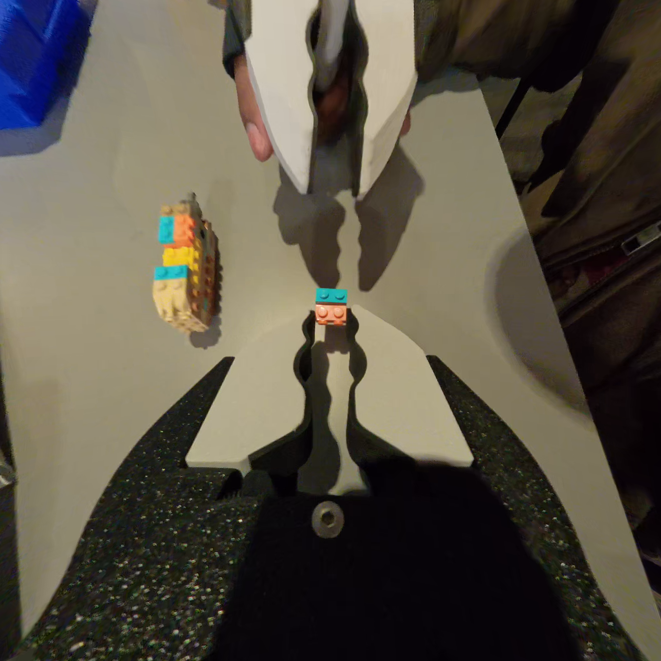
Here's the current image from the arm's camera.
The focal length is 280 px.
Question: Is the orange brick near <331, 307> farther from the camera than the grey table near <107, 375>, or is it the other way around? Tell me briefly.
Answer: That's the grey table.

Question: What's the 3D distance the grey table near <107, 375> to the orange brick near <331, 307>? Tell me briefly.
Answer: It comes to 5.6 inches.

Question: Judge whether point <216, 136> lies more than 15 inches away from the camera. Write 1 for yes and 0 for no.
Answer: 0

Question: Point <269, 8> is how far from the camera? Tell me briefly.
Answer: It's 4.2 inches away.

